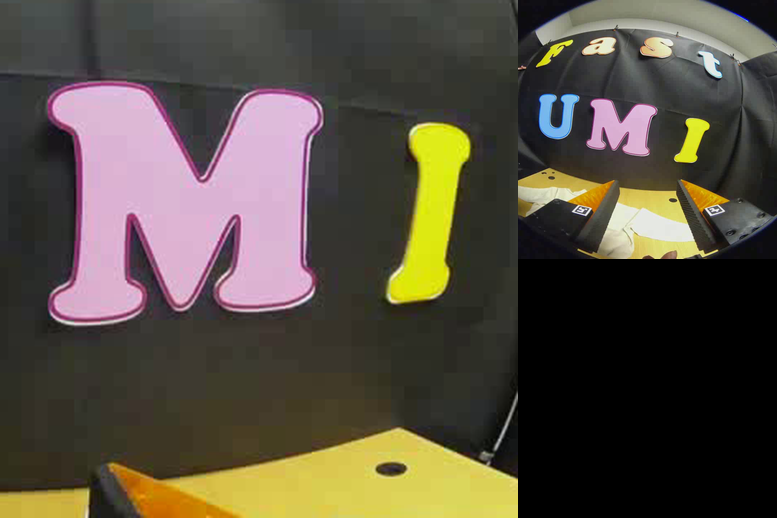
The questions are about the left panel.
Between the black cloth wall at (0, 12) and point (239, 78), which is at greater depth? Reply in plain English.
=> Of the black cloth wall at (0, 12) and point (239, 78), the camera is farther from point (239, 78).
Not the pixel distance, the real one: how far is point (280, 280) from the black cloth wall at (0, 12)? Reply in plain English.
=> Measured point to point, point (280, 280) and the black cloth wall at (0, 12) are 51.6 cm apart.
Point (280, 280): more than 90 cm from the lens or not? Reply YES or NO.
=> NO.
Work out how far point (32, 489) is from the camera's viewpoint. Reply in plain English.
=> Point (32, 489) lies at roughly 63.2 cm from the camera.
